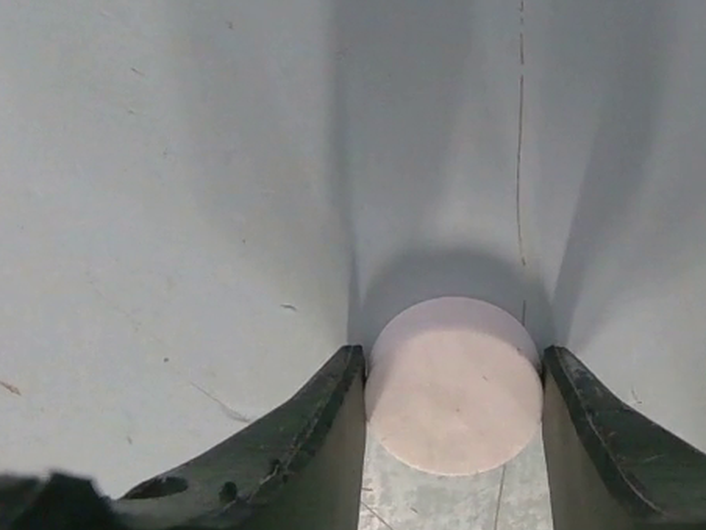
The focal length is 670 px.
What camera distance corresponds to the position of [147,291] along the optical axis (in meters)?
0.154

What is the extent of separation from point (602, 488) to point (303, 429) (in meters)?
0.043

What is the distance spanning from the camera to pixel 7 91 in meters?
0.140

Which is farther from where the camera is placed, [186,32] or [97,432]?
[97,432]

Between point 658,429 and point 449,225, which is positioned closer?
point 658,429

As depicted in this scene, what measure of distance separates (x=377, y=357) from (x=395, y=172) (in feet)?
0.126

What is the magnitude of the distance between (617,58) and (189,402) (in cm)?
12.1

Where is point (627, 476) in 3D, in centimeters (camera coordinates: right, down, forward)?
(3.2, 2.5, 7.4)

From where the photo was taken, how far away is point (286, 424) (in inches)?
3.93

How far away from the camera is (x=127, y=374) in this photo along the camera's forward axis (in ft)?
0.538

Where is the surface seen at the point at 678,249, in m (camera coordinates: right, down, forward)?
(0.068, -0.003, 0.131)

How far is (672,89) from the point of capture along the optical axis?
119 mm

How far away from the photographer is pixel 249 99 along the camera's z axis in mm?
133

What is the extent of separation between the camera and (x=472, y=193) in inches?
5.26

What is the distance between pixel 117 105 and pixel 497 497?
0.403 ft

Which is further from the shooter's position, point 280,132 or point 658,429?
point 280,132

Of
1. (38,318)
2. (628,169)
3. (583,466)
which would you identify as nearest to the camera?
(583,466)

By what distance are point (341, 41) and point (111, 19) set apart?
42 millimetres

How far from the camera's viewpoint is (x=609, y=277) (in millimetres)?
136

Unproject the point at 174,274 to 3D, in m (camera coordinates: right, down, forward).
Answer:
(-0.037, 0.002, 0.151)

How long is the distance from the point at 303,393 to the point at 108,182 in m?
0.063

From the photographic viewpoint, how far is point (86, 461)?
0.177 m

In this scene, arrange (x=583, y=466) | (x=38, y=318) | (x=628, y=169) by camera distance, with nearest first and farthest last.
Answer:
(x=583, y=466), (x=628, y=169), (x=38, y=318)
